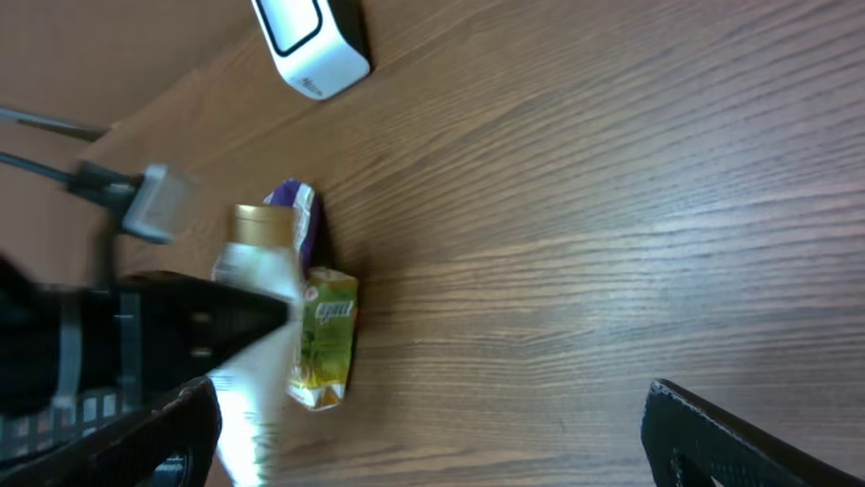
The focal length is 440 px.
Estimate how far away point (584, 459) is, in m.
0.323
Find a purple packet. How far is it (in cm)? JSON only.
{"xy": [292, 195], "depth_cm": 46.6}
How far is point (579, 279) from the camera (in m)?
0.337
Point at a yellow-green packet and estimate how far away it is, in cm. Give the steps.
Location: (322, 363)
Edge pixels: (312, 408), (337, 272)
Span in the image = √((337 - 312)² + (408 - 272)²) = 138 px
Real span ≈ 13.0 cm
Distance = focal length · real span / span in the image = 440 · 13.0 / 138 = 41.4 cm
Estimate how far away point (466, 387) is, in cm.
38.0
